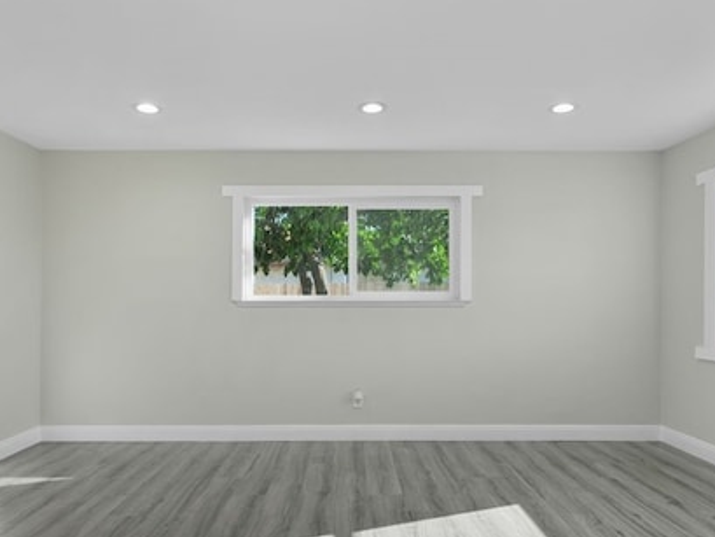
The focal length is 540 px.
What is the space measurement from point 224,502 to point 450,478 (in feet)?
4.68

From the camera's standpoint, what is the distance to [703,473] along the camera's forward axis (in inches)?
140

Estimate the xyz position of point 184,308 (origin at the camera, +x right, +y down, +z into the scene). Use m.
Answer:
(-1.44, 0.34, 4.43)

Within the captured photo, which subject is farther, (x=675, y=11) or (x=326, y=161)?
(x=326, y=161)

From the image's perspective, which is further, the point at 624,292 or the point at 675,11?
the point at 624,292

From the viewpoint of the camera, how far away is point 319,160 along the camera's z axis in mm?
4536

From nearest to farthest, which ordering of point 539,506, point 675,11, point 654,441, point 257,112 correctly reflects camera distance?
point 675,11, point 539,506, point 257,112, point 654,441

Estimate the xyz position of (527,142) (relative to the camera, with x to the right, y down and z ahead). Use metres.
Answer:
(1.33, -0.98, 4.32)

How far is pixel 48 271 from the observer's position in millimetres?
4443

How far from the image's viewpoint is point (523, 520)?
272cm

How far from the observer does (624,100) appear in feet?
11.2

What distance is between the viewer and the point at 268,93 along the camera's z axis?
328cm

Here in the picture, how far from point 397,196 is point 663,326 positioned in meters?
2.44

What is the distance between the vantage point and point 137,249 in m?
4.46

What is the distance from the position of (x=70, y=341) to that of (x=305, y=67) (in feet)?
10.0

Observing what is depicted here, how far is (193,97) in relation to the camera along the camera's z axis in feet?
10.9

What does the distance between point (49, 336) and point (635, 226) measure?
4961 mm

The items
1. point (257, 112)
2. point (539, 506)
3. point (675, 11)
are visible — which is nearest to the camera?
point (675, 11)

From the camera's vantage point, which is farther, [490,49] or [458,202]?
[458,202]

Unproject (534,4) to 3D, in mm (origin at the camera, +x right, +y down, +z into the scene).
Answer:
(733, -1092, 2332)

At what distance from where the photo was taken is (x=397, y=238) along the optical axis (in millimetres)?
4652

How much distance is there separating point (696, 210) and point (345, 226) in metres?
2.71

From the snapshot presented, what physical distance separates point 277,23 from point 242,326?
259cm
